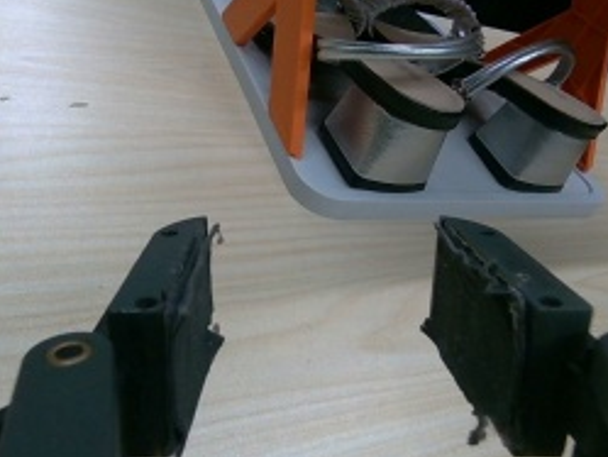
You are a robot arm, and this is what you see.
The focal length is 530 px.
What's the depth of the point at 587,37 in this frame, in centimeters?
Roughly 37.2 centimeters from the viewpoint.
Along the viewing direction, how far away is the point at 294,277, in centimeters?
Roughly 23.0 centimeters.
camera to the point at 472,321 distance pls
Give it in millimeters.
Depth: 88 millimeters.
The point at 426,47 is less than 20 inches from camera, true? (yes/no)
yes
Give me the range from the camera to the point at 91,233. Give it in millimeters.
It's about 205 millimeters away.
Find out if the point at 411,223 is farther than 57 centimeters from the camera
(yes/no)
no
